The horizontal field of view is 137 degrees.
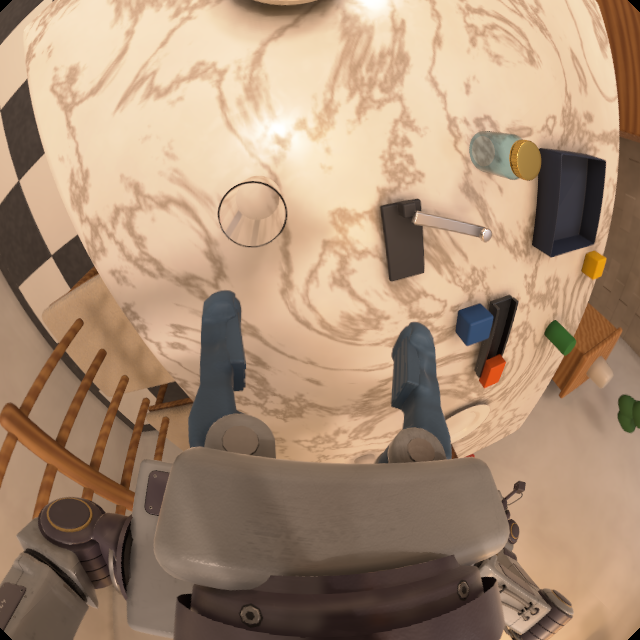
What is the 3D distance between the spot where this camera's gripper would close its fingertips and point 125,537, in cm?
28.2

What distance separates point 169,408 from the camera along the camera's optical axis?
3.335 ft

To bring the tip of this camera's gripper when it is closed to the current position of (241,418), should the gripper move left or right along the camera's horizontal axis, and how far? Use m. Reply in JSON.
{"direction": "left", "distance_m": 0.022}

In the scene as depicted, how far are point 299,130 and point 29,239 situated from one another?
169.7 centimetres

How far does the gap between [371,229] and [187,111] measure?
290 millimetres

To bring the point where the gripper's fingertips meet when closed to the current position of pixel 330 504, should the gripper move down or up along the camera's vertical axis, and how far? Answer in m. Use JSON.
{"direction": "down", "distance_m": 0.030}

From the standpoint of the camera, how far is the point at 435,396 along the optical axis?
0.089m

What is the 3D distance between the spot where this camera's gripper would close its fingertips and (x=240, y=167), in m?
0.261

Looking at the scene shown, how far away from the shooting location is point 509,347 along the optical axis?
58.9cm

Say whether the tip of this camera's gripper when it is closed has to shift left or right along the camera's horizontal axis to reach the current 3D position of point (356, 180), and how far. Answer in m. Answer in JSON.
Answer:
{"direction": "right", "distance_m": 0.046}

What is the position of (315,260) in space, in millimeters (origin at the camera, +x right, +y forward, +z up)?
(-6, 371, 84)

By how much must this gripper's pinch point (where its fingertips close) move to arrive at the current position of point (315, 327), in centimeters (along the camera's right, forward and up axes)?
(-0.8, 31.9, -1.0)

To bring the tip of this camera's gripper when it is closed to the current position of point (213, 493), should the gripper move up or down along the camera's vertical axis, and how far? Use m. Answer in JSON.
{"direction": "down", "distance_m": 0.027}

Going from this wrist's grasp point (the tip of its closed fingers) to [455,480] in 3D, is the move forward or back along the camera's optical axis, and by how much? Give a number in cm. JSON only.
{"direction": "back", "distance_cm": 7.8}

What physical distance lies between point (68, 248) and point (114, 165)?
4.131ft

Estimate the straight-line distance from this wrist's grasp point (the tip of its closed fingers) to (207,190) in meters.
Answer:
0.271

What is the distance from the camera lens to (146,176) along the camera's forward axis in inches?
10.06

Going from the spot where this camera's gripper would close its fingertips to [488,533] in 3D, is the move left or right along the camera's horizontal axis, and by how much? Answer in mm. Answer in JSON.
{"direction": "right", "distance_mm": 34}

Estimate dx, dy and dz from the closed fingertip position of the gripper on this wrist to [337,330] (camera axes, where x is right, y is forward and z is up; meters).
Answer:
(0.029, 0.331, -0.016)

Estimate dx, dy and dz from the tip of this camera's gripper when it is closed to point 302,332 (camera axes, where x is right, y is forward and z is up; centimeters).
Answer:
(-3.0, 32.1, -1.8)
